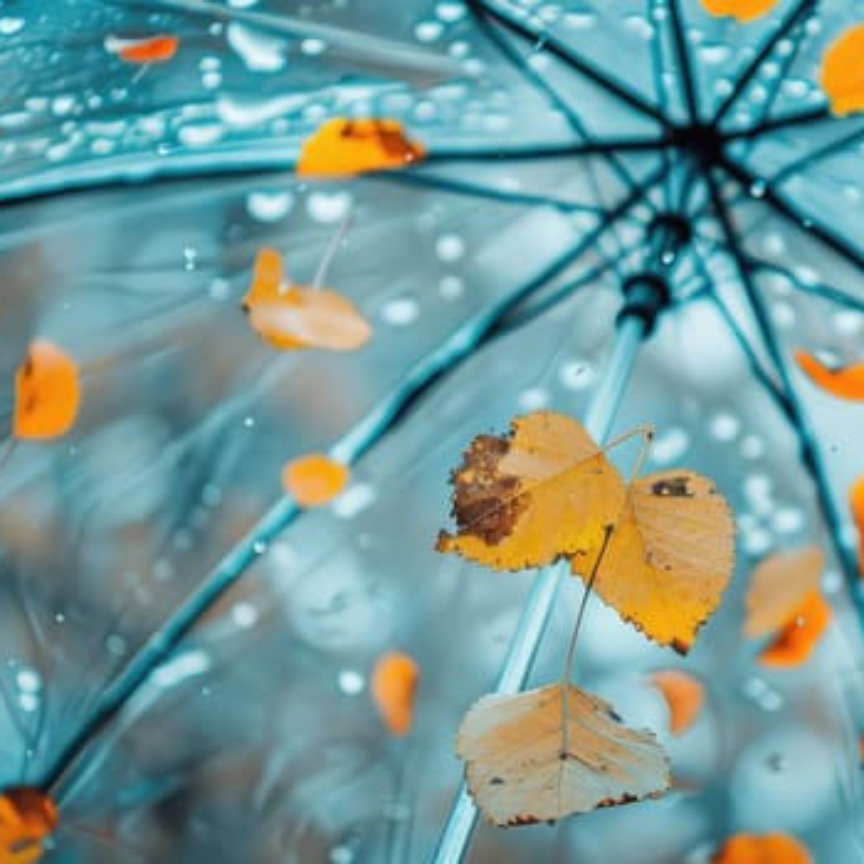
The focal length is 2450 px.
From the viewpoint of this photo, the fallen leaf at x=554, y=756 is seventy-three centimetres away.
Seen from the camera, the umbrella rib at x=287, y=509 lies at a depth of seventy-five centimetres.
The range from the camera to the spot at x=341, y=635 is seventy-four centimetres.
Seen from the camera, the spot at x=465, y=581 lies at a depth of seventy-four centimetres.
The umbrella rib at x=287, y=509 lies at a distance from the fallen leaf at x=554, y=756 of about eleven centimetres.
Along the camera's viewing axis, the spot at x=635, y=467 is seventy-four centimetres out.
